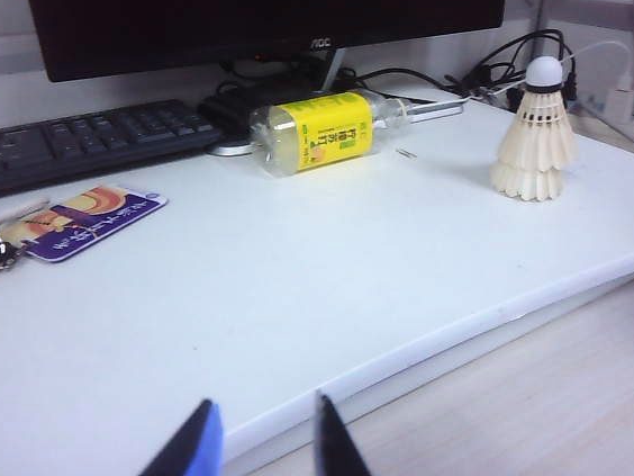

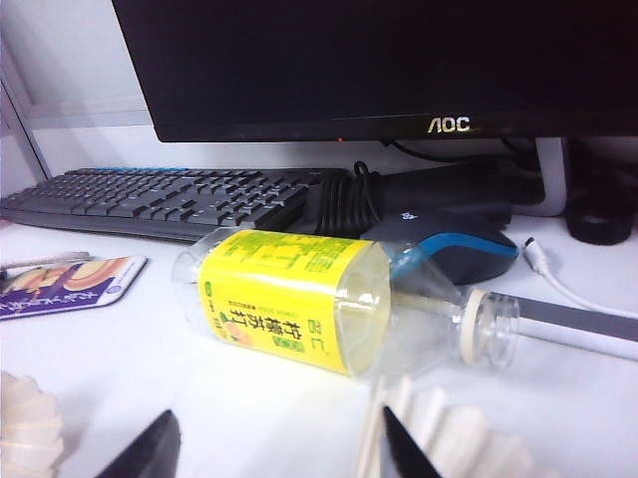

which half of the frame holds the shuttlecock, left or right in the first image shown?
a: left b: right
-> b
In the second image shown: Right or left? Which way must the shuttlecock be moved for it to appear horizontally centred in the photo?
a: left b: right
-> b
